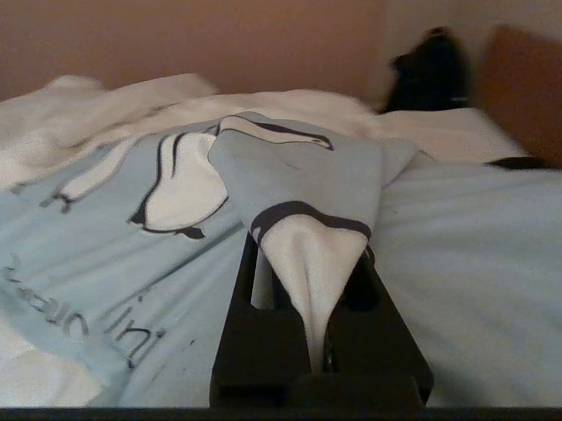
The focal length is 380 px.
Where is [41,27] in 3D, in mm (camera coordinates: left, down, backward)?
(1366, -1045, -2114)

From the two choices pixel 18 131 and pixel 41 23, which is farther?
pixel 41 23

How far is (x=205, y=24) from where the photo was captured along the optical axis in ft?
6.705

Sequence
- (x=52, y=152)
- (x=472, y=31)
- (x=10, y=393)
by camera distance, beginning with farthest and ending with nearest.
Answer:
(x=472, y=31), (x=52, y=152), (x=10, y=393)

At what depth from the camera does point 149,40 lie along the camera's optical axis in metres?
2.113

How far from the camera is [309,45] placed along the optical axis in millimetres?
2070

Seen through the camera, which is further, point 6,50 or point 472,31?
point 6,50

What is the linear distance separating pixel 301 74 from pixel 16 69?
1742mm

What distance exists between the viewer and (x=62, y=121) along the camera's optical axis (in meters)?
1.305

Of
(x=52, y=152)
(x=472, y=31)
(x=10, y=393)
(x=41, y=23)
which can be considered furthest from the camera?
(x=41, y=23)

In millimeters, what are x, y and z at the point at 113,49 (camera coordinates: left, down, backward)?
(967, -929, -2156)

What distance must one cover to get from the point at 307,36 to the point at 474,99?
3.033 feet

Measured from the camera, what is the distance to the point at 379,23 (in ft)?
6.502

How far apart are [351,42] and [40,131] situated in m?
1.568

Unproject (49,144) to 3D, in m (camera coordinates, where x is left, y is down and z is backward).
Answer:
(0.755, -0.216, -1.208)

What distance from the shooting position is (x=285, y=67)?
84.37 inches

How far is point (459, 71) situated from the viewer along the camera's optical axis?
1.679 metres

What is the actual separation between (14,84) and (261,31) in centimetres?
160.0

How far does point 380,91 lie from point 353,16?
434 millimetres

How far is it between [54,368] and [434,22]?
210.9 centimetres

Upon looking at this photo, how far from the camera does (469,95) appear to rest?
166.1 cm

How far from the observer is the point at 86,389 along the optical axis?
0.695 m

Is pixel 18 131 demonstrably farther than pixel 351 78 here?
No
